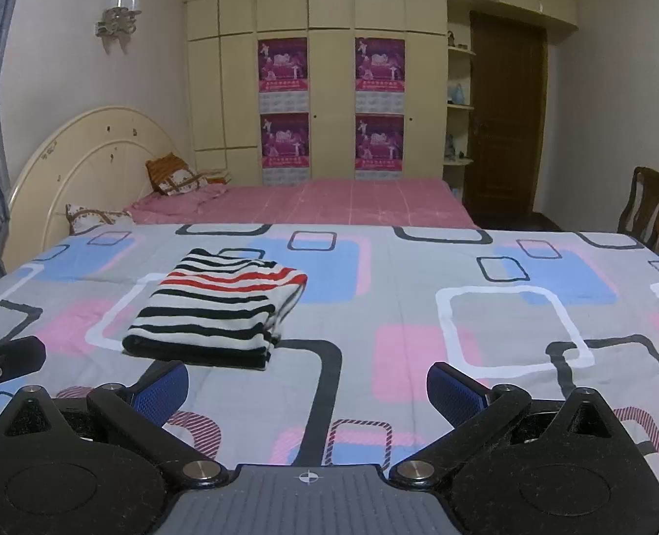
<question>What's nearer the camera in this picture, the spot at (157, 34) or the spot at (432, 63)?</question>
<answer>The spot at (157, 34).</answer>
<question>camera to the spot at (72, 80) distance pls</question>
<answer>1.24 metres.</answer>
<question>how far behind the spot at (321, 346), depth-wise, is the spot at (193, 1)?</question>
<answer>1.68 metres.</answer>
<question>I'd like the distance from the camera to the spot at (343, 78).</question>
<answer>2.51 metres.</answer>
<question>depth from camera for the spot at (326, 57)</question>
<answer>2.43 metres.</answer>
